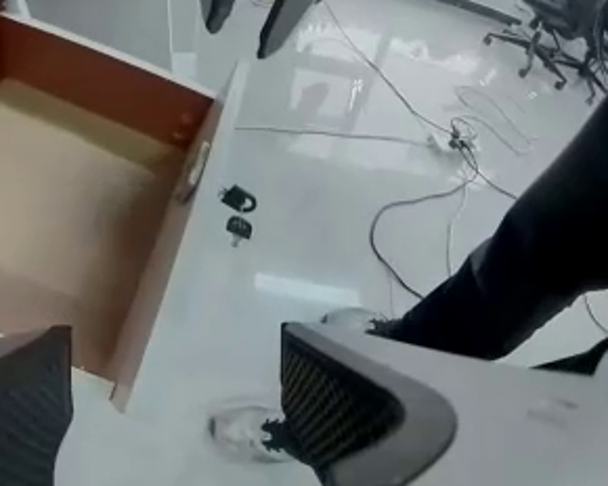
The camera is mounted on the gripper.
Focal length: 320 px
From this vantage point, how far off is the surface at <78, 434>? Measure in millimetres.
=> 465mm
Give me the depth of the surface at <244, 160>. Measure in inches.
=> 34.9in
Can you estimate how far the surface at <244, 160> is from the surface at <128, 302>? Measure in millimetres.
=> 695mm
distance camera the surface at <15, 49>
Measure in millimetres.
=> 207mm
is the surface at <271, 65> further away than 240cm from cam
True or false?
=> false
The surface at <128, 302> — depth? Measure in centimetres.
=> 25.9cm
